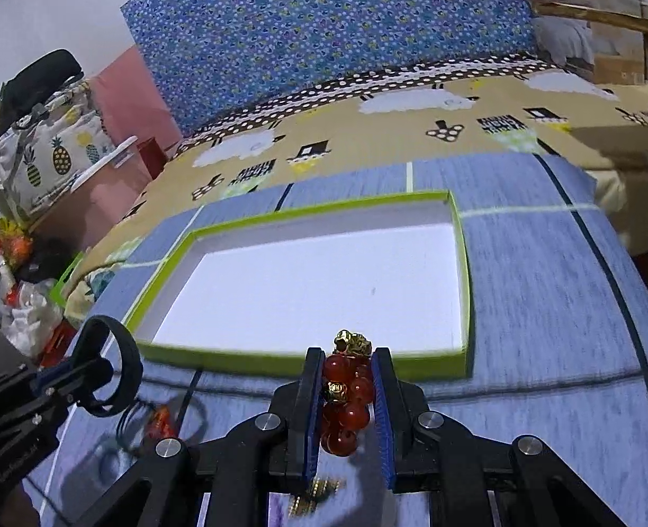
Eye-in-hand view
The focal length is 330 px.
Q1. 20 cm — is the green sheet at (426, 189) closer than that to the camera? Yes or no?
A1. Not visible

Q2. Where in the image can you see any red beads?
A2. (344, 406)

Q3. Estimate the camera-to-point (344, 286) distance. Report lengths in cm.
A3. 25

